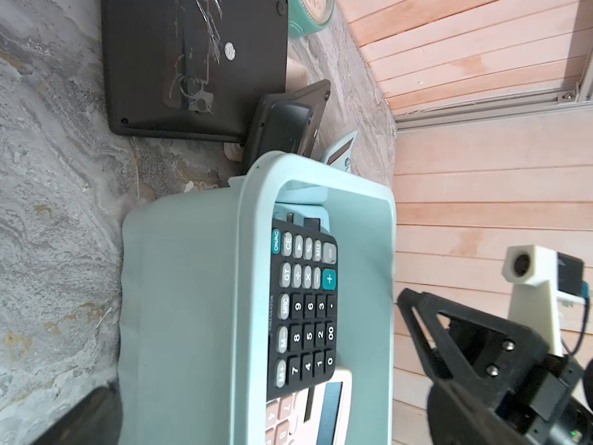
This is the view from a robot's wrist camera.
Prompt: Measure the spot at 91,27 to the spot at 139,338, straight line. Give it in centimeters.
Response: 19.5 cm

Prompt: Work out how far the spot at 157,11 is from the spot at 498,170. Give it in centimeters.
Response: 78.7 cm

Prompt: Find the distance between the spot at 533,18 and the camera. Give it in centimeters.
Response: 57.3 cm

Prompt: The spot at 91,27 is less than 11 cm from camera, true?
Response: no

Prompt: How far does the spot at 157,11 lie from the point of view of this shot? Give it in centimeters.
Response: 20.9 cm

